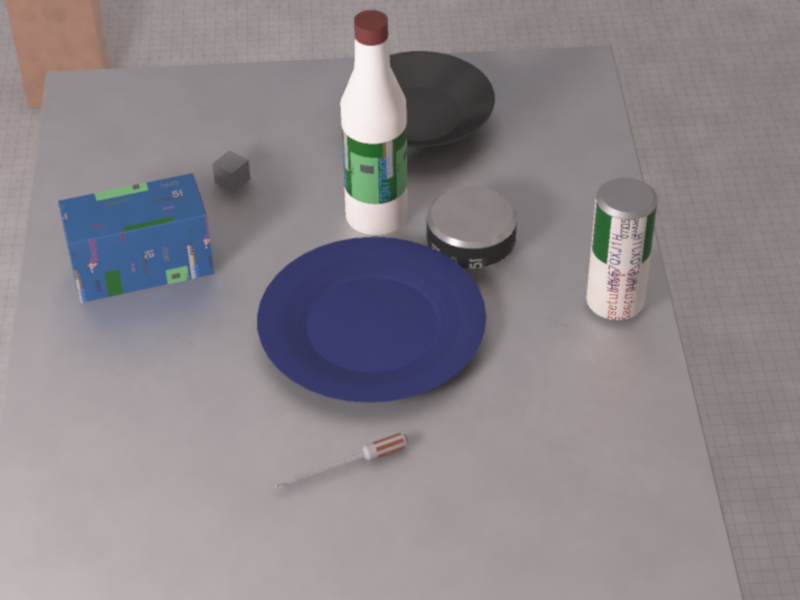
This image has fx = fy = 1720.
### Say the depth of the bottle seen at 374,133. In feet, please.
5.1

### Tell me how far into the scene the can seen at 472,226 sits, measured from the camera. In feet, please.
5.3

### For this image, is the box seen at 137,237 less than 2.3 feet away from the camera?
No.

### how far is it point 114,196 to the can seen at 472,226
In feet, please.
1.1

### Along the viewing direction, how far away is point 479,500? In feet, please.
4.7

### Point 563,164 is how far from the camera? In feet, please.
5.6

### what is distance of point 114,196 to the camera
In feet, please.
5.2

